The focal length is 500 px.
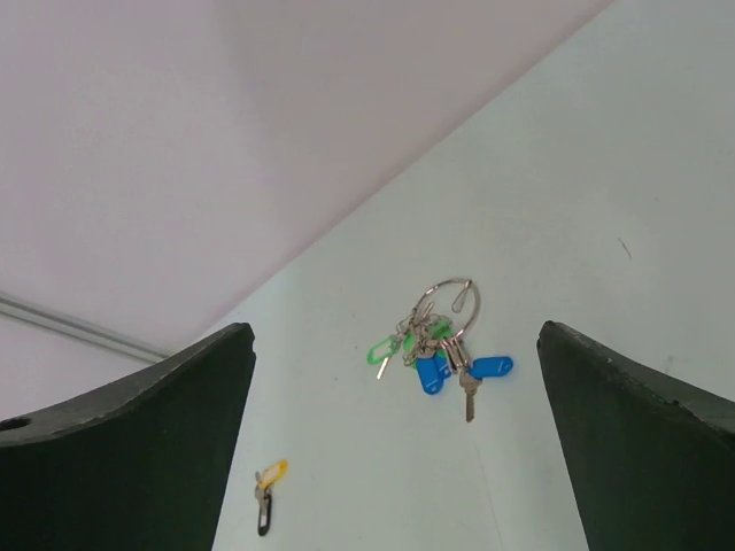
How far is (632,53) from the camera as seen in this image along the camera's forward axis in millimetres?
494

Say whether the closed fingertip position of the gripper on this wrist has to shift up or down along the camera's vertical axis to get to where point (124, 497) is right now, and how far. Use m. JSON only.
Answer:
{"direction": "down", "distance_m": 0.019}

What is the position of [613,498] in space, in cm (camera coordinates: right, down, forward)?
(5.0, 4.6, 9.7)

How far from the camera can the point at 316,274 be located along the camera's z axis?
777mm

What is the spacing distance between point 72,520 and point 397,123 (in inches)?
25.67

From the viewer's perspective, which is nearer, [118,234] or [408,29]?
[408,29]

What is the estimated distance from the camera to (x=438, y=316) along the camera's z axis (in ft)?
1.777

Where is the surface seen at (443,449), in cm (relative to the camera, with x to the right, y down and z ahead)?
(7.2, 16.4, 45.9)

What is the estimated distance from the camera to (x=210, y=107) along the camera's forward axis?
647 millimetres

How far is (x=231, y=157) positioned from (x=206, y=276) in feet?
0.873

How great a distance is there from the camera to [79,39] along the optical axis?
57.8 centimetres

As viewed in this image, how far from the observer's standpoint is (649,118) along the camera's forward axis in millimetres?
445

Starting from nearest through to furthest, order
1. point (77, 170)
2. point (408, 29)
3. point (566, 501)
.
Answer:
point (566, 501), point (408, 29), point (77, 170)

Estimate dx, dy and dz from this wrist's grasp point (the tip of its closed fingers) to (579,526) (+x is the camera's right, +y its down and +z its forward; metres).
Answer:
(0.144, 0.163, 0.195)

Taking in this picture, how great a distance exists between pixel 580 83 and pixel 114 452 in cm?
58.2

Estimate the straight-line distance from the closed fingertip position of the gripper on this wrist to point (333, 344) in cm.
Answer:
52.1

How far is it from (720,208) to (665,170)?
0.210ft

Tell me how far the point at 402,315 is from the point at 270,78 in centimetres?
33.4

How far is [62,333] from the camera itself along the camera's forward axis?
3.150 feet

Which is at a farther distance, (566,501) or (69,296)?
(69,296)

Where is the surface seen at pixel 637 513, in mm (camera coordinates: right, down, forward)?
(50, 44, 87)

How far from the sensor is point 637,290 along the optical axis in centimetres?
38.5

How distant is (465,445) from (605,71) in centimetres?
41.4

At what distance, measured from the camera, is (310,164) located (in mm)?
719

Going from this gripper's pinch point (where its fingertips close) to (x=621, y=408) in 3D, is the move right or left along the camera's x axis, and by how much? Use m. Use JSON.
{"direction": "right", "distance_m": 0.041}

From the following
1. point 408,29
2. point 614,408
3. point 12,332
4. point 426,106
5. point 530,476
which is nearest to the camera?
point 614,408
